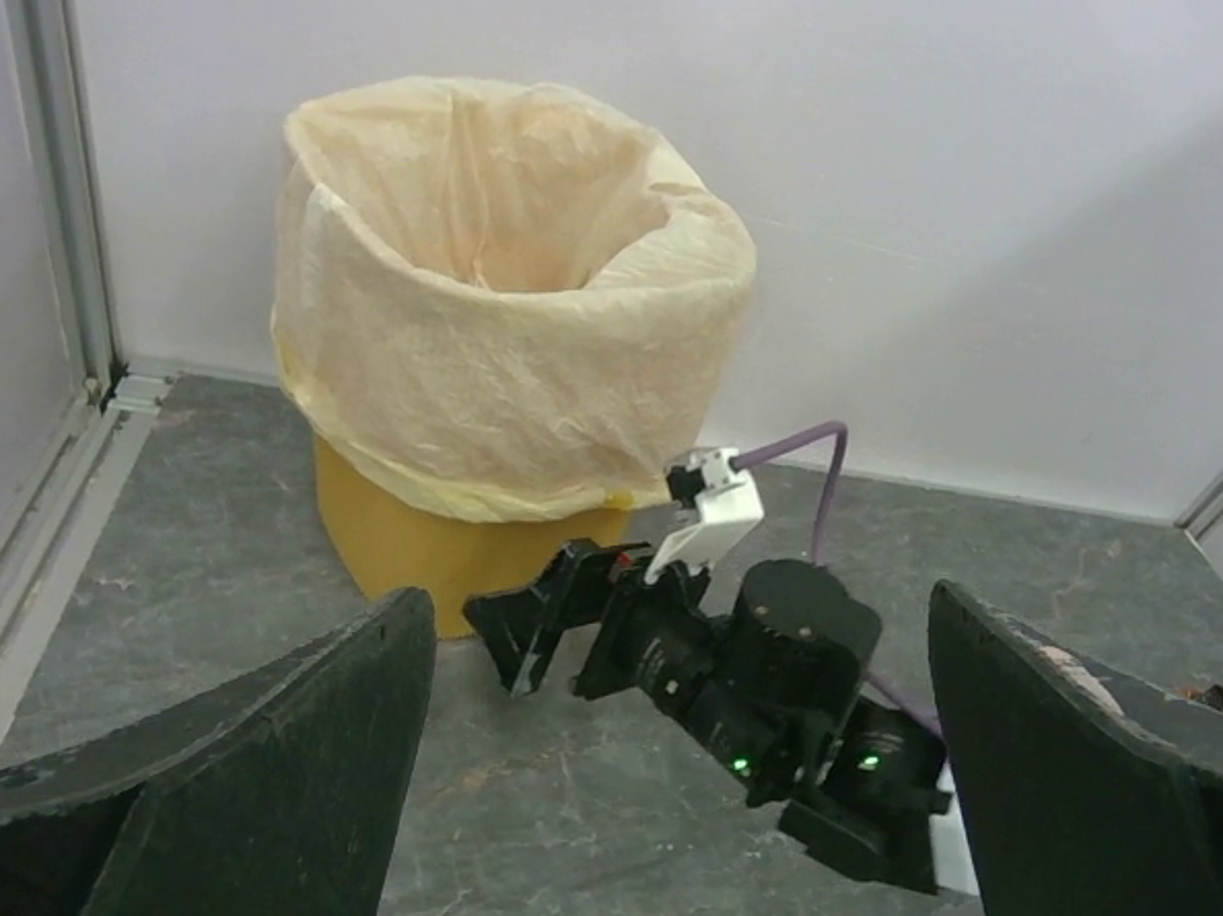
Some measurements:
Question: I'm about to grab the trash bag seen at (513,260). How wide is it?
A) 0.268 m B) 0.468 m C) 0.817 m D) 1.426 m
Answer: A

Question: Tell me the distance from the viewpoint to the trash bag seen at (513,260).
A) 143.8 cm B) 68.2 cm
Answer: B

